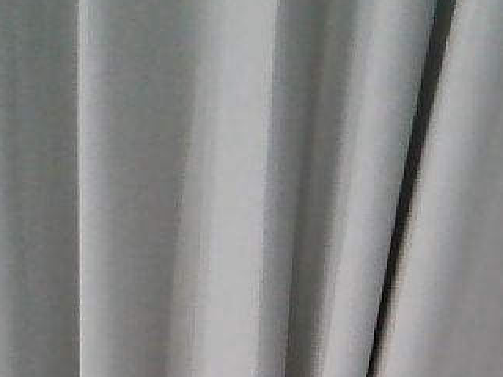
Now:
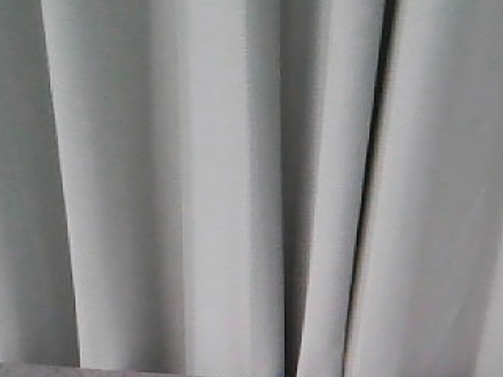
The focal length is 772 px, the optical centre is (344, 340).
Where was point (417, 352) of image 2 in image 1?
out of view
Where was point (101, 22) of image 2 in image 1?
[129, 268]
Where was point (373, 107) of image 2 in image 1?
[369, 349]
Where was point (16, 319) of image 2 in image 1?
out of view
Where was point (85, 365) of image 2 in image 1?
out of view
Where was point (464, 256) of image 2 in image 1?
out of view
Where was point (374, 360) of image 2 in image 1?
out of view
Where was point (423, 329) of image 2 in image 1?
out of view
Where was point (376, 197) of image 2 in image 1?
out of view
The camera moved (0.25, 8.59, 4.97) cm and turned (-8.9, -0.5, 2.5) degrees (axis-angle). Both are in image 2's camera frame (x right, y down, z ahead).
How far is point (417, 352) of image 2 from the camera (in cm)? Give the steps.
In image 1: out of view, so can't triangulate
Estimated depth: about 69.5 cm
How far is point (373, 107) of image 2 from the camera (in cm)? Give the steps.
In image 1: (369, 349)
Lens distortion: small
With the camera's turn undone = (369, 349) rotated by (8.9, 0.5, -2.5) degrees = (374, 227)
Shift in y = 227 - 107 = 120 px
Pixels from centre = 227 - 340 = -113 px
Depth = (focal length * move down - pixels from centre * move ahead) / shift = (772 * 8.59 - (-113) * 4.97) / 120 = (6631.48 - (-561.61)) / 120 = 7193.09 / 120 = 59.9 cm
